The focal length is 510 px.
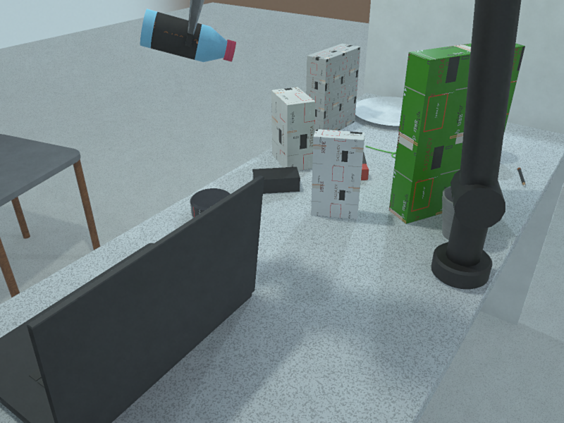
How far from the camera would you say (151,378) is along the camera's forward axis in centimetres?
65.8

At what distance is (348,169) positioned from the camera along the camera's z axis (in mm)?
957

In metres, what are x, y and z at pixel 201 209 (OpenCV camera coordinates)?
(-0.155, -0.005, 0.985)

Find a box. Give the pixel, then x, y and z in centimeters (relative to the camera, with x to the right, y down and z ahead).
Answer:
[333,85], at (13.1, -31.9, 129.7)

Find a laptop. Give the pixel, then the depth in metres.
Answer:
(134,319), 0.574 metres

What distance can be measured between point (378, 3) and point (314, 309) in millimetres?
1074

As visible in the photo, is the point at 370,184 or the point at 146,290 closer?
the point at 146,290

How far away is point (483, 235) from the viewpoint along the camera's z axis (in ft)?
2.619

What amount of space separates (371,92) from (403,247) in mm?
851

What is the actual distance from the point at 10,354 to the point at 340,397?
0.450m

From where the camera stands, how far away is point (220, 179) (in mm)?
1156

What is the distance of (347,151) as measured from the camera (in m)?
0.939

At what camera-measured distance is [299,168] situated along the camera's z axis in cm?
118.7

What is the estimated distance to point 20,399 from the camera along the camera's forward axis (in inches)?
25.10

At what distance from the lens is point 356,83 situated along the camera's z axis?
1.382 meters

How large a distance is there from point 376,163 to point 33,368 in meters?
0.842

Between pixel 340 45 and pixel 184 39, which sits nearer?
pixel 184 39

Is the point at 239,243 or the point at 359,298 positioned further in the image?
the point at 359,298

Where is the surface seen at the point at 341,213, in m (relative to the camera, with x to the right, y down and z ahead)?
(0.118, 0.003, 1.009)
